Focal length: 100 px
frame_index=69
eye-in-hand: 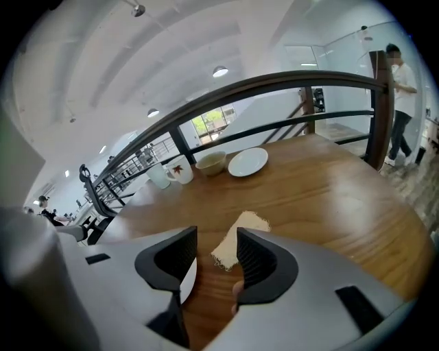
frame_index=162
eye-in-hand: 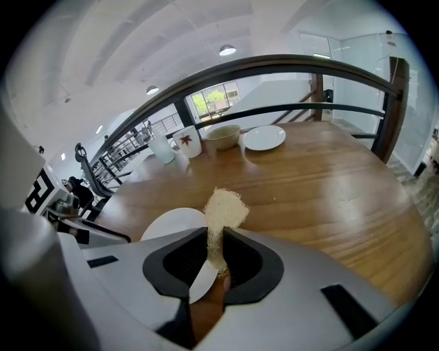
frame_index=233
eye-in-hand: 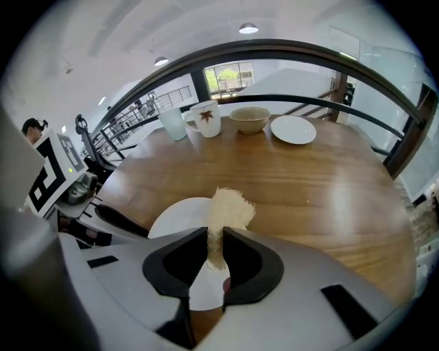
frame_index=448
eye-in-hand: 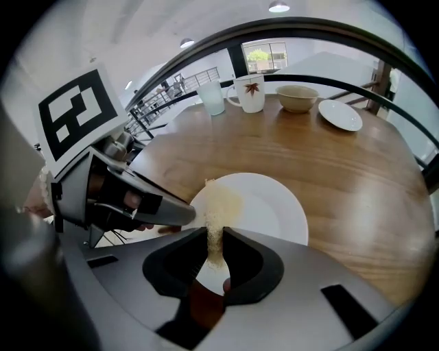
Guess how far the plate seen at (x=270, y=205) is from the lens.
11.7 centimetres

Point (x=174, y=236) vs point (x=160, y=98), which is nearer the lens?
point (x=174, y=236)

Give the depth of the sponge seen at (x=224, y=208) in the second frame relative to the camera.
11.8 centimetres

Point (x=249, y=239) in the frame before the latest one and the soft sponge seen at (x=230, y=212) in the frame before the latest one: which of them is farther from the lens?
the soft sponge seen at (x=230, y=212) in the frame before the latest one

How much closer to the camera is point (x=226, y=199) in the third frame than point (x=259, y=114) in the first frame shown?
137.6 centimetres

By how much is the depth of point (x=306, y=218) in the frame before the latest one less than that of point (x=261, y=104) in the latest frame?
11.7 centimetres

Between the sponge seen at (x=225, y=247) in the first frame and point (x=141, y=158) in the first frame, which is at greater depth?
point (x=141, y=158) in the first frame

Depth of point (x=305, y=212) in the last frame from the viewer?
10.1 centimetres

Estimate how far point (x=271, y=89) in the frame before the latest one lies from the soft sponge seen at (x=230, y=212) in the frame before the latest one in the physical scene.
180.9 centimetres

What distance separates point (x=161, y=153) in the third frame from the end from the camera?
36.4 centimetres

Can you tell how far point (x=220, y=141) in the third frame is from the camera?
27.6 centimetres

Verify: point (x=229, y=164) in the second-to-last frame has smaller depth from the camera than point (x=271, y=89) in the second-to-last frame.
yes

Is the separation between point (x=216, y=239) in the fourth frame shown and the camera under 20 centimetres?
yes

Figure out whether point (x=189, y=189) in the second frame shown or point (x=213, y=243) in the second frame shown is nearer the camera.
point (x=213, y=243) in the second frame shown

